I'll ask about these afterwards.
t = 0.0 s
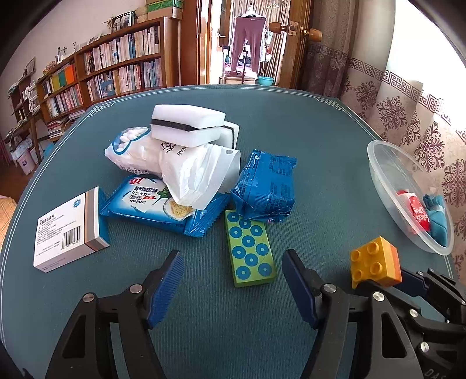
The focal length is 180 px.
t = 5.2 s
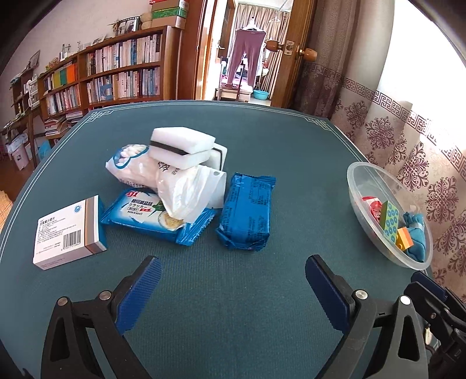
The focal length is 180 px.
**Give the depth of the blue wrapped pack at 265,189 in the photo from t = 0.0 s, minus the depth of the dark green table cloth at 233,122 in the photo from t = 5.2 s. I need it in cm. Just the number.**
-21.5

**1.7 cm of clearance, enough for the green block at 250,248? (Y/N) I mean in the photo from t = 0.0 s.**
N.

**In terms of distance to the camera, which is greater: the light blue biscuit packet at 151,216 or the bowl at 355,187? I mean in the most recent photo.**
bowl

